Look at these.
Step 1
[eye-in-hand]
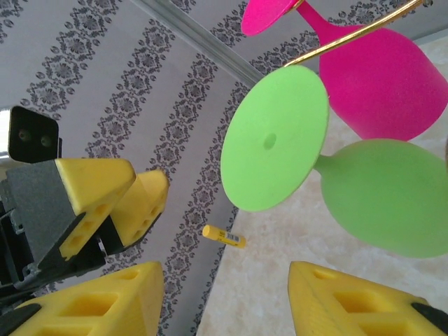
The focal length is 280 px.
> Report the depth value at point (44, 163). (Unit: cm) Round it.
Its depth is about 15 cm.
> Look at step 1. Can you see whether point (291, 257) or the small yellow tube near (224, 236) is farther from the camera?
The farther one is the small yellow tube near (224, 236).
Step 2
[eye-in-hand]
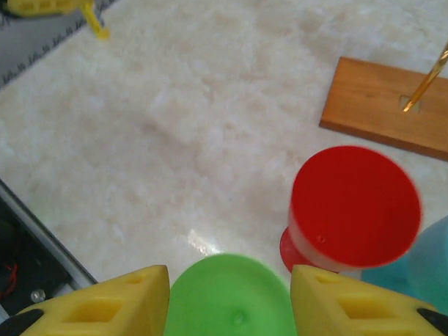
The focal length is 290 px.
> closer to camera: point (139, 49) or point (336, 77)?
Point (336, 77) is closer.
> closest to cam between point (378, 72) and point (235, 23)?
I'd say point (378, 72).
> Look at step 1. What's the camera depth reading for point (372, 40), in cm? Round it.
I'd estimate 21 cm.
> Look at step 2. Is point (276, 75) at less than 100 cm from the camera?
yes
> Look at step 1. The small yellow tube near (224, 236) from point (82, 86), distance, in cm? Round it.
It's about 43 cm.
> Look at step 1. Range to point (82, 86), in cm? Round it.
57 cm.
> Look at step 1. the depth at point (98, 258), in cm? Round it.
About 21 cm from the camera.
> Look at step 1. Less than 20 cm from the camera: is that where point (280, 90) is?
yes
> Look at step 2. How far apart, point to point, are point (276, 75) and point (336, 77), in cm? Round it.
Estimated: 9 cm.
